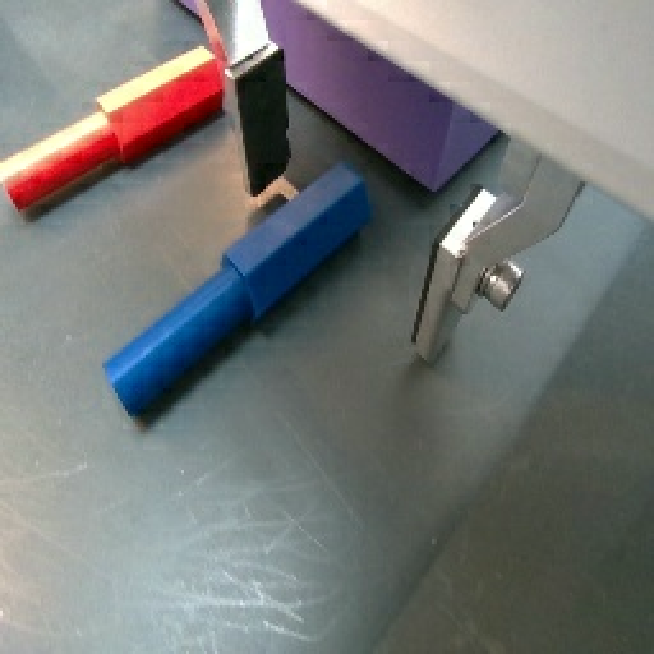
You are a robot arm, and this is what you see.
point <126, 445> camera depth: 12.1 centimeters.
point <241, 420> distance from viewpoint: 12.5 centimeters.
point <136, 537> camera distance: 10.9 centimeters.
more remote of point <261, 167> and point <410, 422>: Point <261, 167>.
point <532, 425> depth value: 11.2 centimeters.
